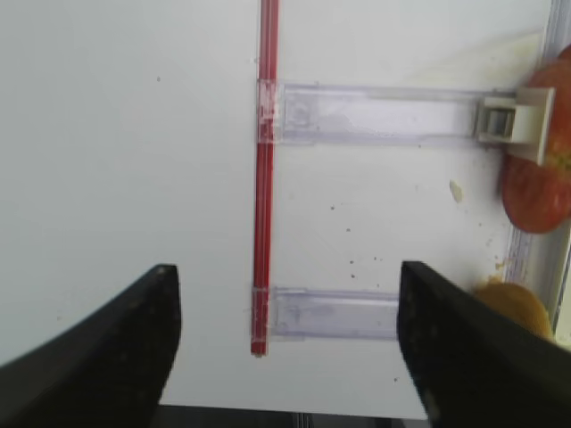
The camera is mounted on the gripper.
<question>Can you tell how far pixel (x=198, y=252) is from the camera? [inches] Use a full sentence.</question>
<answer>The estimated depth of pixel (x=198, y=252) from the camera is 11.5 inches.</answer>
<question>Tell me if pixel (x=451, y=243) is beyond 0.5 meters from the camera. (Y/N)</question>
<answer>N</answer>
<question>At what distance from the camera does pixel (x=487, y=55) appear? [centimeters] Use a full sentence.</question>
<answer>The distance between the lens and pixel (x=487, y=55) is 25.8 centimeters.</answer>
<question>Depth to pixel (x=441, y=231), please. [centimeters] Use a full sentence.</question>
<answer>Pixel (x=441, y=231) lies at roughly 28.5 centimeters from the camera.</answer>
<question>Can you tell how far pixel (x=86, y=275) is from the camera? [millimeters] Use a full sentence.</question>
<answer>The z-distance from the camera to pixel (x=86, y=275) is 299 millimeters.</answer>
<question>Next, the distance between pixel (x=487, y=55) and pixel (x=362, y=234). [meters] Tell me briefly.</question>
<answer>Straight-line distance, pixel (x=487, y=55) to pixel (x=362, y=234): 0.131 meters.</answer>
